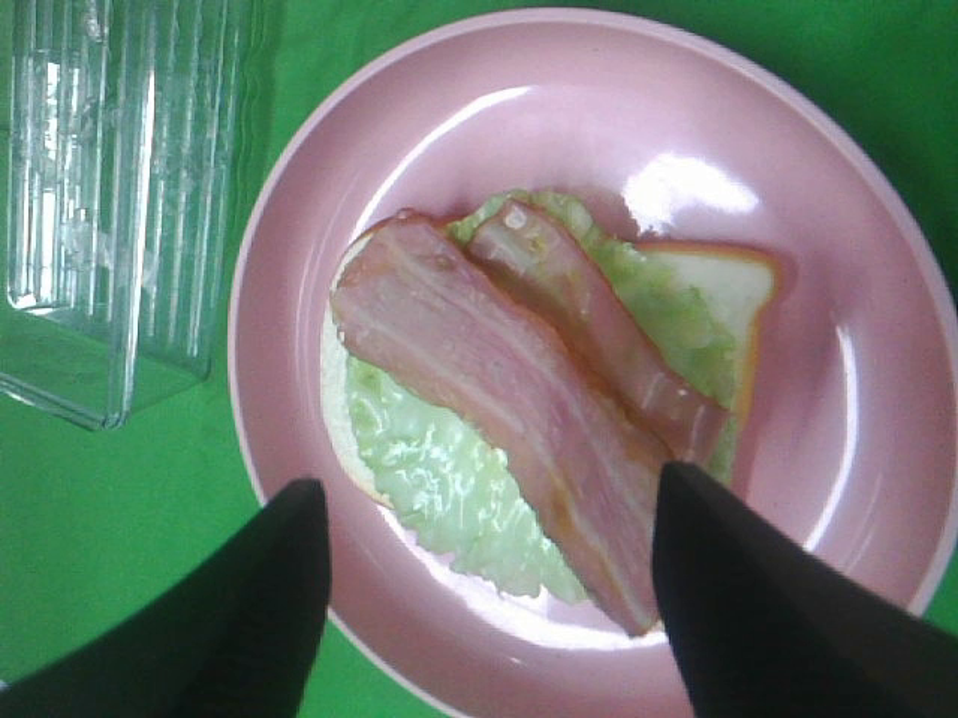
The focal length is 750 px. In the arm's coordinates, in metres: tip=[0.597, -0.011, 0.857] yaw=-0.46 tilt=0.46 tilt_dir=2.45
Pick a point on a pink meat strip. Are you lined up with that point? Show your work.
Pink meat strip: at (530, 255)
Spot straight below the gripper: (579, 417)
Gap right in the image ≈ -0.022 m
Gap up in the image ≈ 0.031 m
Image right, in the arm's axes = (cos(yaw), sin(yaw)) = (cos(-0.46), sin(-0.46)) = (0.896, -0.444)
Image up, in the arm's axes = (-sin(yaw), cos(yaw)) = (0.444, 0.896)
Move = gap right × image right + gap up × image up = -0.022 × (0.896, -0.444) + 0.031 × (0.444, 0.896) = (-0.006, 0.038) m
Goal = tip + move = (0.597, -0.011) + (-0.006, 0.038) = (0.591, 0.027) m
Length of the move = √((-0.006)² + 0.038²) = 0.038 m
Lined up (within 0.02 m)? 0.038 ≥ 0.02, so no
